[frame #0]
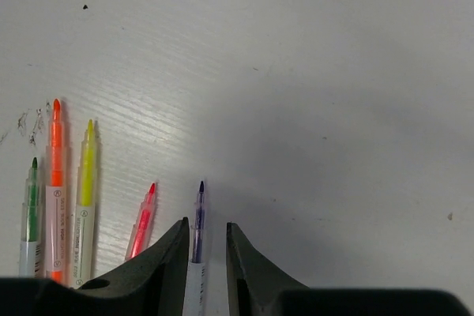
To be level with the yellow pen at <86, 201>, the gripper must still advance 0.020 m.
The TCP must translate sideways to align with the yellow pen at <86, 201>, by 0.067 m to the left.
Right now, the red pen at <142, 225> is 0.044 m from the gripper tips.
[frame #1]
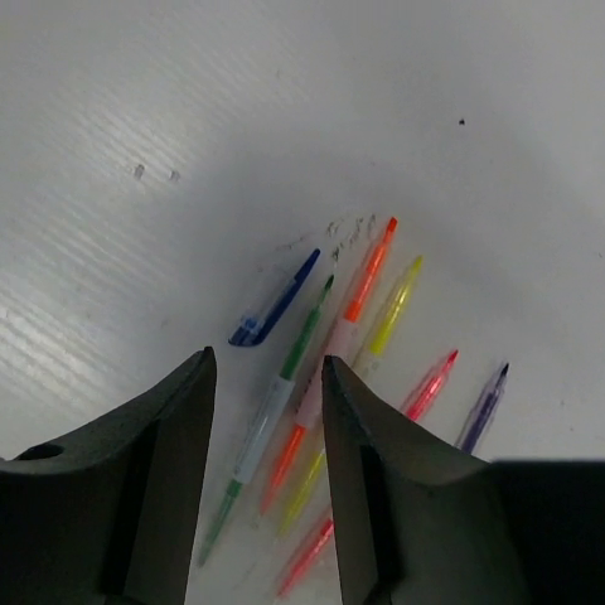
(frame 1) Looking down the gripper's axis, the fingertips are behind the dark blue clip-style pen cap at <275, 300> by 0.048 m.
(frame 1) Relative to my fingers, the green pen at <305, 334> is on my right.
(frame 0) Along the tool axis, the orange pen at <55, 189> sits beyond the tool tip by 0.023 m.
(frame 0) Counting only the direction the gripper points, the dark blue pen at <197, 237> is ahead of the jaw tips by 0.012 m.
